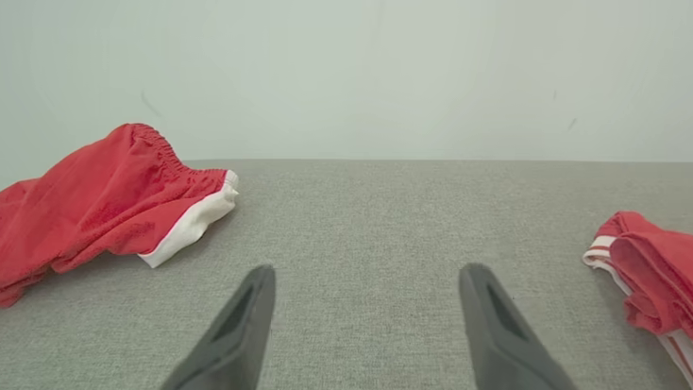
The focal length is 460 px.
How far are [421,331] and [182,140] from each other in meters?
0.536

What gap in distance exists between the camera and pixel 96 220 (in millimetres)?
298

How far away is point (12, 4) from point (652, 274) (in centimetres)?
76.3

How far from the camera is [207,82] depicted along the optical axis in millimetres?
646

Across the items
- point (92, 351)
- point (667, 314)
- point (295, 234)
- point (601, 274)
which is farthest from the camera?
point (295, 234)

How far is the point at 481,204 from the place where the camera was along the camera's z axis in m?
0.370

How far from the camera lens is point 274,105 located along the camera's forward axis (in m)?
0.652

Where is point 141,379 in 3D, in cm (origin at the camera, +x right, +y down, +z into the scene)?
(-10.7, 9.5, 22.6)

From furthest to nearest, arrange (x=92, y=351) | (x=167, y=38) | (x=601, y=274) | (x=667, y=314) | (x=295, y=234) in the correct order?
(x=167, y=38) → (x=295, y=234) → (x=601, y=274) → (x=92, y=351) → (x=667, y=314)

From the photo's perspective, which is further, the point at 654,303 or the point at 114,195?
the point at 114,195

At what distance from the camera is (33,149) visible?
2.285 feet

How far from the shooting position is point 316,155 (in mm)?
671

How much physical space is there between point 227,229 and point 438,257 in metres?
0.160

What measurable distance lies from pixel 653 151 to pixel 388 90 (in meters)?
0.387

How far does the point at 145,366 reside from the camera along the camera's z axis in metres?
0.233

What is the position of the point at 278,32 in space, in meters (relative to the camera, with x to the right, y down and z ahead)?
(-0.086, -0.203, 0.617)

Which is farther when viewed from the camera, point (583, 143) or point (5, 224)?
point (583, 143)

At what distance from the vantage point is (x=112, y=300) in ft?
0.925

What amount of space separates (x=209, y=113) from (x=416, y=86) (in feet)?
0.944

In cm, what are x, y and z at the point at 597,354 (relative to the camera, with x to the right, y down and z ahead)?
(13.1, 8.3, 22.4)

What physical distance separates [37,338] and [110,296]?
46 millimetres

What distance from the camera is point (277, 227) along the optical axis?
348 millimetres

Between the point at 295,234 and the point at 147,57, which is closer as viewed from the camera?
the point at 295,234
